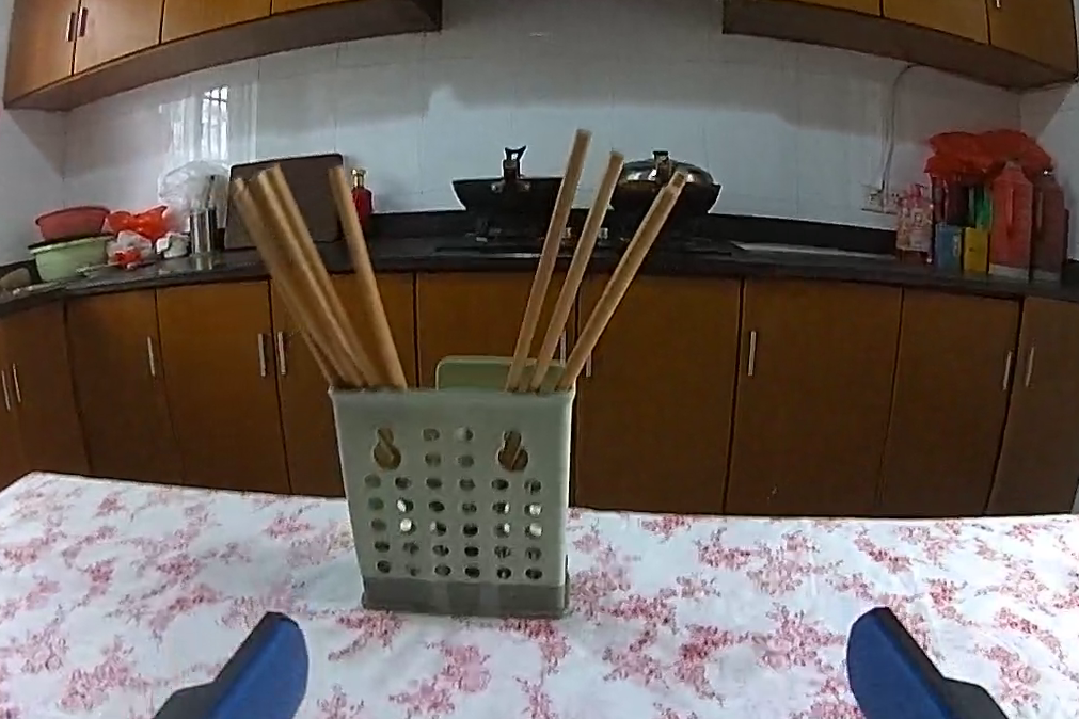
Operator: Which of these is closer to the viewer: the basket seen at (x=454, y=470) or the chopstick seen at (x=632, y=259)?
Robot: chopstick
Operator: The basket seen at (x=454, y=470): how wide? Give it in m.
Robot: 0.127
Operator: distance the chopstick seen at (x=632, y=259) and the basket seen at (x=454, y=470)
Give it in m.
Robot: 0.147
